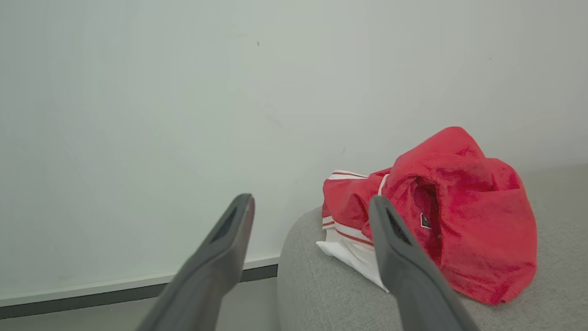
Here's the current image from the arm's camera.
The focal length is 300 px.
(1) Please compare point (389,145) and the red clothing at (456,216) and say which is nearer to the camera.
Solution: red clothing at (456,216)
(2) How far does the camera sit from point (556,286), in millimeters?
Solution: 244
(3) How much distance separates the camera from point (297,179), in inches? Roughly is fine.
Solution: 29
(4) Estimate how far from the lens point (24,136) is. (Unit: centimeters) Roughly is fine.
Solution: 62
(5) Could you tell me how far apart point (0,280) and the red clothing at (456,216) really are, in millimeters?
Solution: 1003
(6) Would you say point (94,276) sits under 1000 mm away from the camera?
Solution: Yes.
